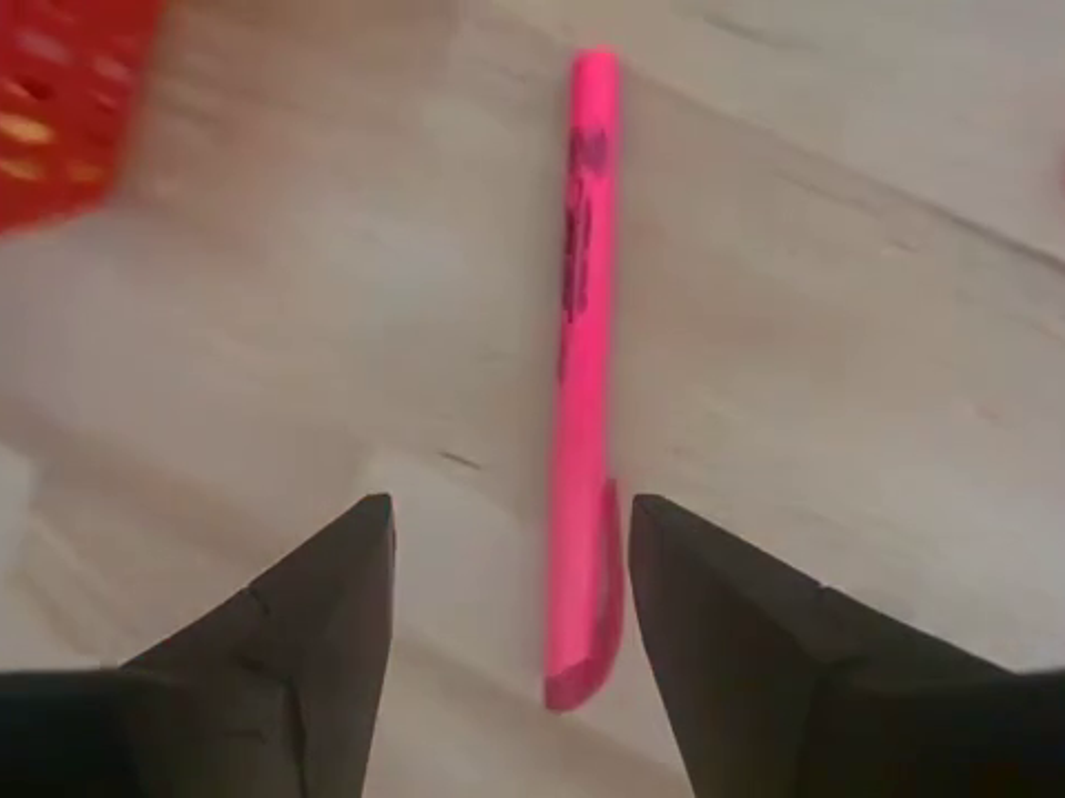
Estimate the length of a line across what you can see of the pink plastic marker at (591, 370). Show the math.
Physical span ≈ 13.5 cm
Edges: (581, 702), (602, 51)
Span in the image = sqrt((602 - 581)^2 + (702 - 51)^2) = 651 px
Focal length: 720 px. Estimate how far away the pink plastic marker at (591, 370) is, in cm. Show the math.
Depth = focal length * physical span / span in the image = 720 * 13.5 / 651 = 14.9 cm
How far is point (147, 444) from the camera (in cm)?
17.7
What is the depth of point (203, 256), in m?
0.164
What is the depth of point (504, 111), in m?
0.145
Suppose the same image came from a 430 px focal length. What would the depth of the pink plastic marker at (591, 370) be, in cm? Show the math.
Depth = focal length * physical span / span in the image = 430 * 13.5 / 651 = 8.9 cm
